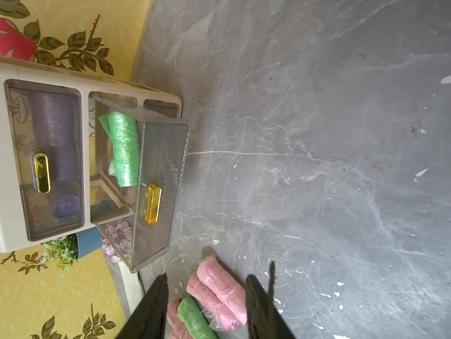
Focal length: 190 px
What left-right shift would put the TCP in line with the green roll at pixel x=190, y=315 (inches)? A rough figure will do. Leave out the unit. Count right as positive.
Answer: -1
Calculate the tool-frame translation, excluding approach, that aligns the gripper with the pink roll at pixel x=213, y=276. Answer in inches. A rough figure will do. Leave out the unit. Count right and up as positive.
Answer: 1, -7
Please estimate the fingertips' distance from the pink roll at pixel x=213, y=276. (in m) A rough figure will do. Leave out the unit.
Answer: 0.24
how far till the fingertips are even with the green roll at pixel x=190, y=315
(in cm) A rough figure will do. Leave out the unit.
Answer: 16
